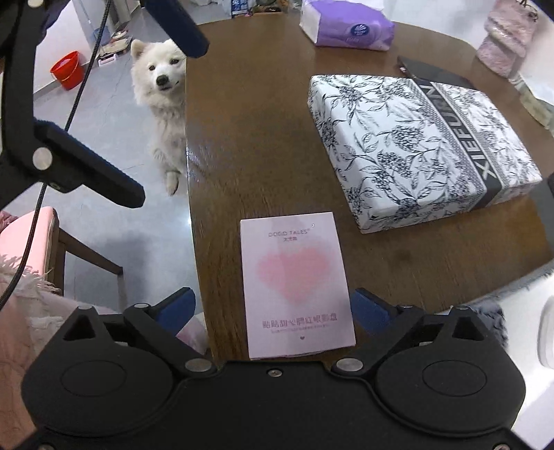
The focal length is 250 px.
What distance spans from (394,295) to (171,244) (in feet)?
3.059

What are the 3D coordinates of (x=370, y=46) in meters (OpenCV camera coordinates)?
(0.156, -0.290, 0.319)

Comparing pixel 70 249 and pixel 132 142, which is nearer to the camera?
pixel 70 249

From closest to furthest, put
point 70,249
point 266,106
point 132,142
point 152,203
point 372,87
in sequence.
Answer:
point 372,87 < point 266,106 < point 70,249 < point 152,203 < point 132,142

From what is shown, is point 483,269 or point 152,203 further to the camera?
point 152,203

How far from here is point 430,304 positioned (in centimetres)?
17.0

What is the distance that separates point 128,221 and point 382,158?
1.099 metres

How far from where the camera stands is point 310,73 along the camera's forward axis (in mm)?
289

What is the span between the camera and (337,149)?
8.13 inches

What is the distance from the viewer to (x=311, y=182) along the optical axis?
217mm

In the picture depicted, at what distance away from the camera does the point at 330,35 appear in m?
0.301

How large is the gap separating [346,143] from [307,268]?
0.333 ft

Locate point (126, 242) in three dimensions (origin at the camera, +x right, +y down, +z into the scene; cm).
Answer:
(-61.5, 5.7, 97.7)

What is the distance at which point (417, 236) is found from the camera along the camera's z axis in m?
0.195

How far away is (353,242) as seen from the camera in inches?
7.63

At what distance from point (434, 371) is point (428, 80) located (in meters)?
0.385

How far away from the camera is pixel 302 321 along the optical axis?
14.6 centimetres

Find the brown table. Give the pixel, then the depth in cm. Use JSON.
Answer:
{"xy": [242, 138], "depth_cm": 23.9}

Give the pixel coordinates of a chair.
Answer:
[23,235]

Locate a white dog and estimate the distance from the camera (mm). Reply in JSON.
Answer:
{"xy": [162, 80], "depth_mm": 509}
